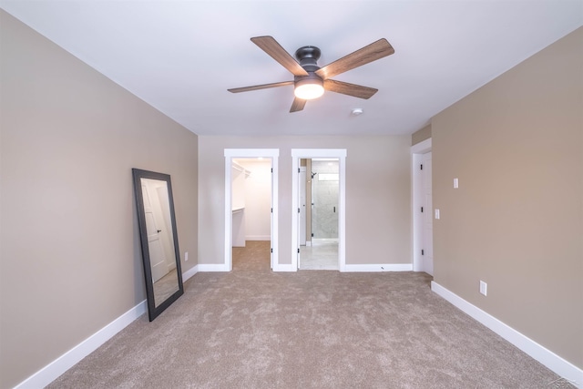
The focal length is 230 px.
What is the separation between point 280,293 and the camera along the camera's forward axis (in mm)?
3033

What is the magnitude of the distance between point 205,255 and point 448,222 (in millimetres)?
3698

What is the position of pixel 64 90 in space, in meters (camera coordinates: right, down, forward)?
(-1.70, -0.78, 1.70)

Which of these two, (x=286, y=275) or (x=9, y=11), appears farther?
(x=286, y=275)

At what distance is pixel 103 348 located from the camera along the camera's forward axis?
194 centimetres

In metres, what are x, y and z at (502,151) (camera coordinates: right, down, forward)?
(1.92, -0.39, 2.06)

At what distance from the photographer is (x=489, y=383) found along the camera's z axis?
1571mm

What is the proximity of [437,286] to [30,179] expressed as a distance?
13.5ft

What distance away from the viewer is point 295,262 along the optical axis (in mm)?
3953

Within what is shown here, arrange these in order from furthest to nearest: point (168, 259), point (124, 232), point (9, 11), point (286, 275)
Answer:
point (286, 275), point (168, 259), point (124, 232), point (9, 11)

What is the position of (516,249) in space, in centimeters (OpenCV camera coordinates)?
(192, 47, 195)

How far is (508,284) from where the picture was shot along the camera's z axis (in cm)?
201

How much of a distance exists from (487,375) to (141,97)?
397 cm

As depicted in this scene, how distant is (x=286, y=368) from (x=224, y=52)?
7.98 feet

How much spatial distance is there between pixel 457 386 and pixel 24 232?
9.88ft

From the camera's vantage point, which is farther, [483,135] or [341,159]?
[341,159]

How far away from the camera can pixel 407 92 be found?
2.38 m

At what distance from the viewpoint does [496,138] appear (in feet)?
6.99

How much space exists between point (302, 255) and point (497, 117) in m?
4.06

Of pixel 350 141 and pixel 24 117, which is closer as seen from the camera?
pixel 24 117

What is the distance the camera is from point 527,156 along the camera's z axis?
1.84 m

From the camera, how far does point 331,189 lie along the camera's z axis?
6.82 metres

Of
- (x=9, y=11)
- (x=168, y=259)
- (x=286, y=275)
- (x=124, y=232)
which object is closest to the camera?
(x=9, y=11)
